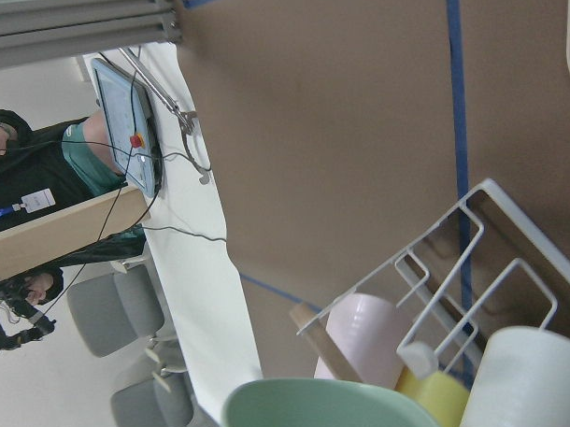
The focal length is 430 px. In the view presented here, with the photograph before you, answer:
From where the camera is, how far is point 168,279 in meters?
1.18

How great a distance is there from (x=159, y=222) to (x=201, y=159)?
0.35 meters

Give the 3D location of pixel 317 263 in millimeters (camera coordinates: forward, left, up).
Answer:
(526, -39, -60)

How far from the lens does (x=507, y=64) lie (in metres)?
0.32

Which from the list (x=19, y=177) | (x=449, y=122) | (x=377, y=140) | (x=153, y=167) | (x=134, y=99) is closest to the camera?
(x=449, y=122)

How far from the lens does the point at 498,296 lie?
354 mm

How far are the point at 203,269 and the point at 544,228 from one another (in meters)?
0.79

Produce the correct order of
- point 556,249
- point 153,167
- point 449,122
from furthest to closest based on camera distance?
point 153,167 > point 449,122 > point 556,249

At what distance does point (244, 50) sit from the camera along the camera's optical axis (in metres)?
0.57

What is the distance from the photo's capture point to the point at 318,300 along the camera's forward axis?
21.10 inches

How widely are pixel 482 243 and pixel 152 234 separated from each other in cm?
99.4

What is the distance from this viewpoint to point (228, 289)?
3.033ft

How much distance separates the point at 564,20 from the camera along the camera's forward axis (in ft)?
0.95

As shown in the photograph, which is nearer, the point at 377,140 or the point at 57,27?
the point at 377,140

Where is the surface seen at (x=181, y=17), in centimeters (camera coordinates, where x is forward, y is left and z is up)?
(64.4, 15.2, 28.9)

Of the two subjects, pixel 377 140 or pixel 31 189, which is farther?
pixel 31 189

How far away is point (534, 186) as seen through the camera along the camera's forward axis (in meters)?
0.32

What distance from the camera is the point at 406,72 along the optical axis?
0.39 m

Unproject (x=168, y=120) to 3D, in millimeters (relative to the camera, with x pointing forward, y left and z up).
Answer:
(963, 256, 204)

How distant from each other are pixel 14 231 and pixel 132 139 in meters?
0.36

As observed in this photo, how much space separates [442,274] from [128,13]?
0.47 m

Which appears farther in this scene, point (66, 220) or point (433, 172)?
point (66, 220)

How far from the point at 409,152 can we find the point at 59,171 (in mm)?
1326
